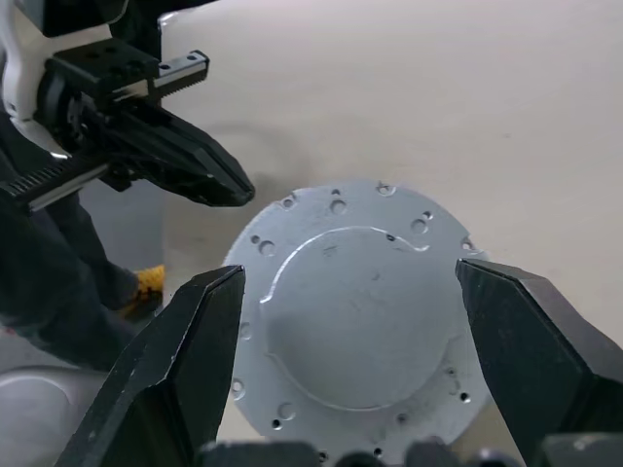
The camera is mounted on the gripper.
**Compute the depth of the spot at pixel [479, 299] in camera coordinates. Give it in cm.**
~9.1 centimetres

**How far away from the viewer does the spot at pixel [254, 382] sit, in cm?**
~10.2 centimetres

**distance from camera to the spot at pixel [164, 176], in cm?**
~16.8 centimetres

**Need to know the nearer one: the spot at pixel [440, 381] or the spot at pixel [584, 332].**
the spot at pixel [584, 332]

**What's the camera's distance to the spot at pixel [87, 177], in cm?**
~17.9 centimetres

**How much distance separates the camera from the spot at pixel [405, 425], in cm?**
~9.7 centimetres

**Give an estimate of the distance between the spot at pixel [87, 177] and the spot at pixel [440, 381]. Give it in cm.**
~17.1 centimetres

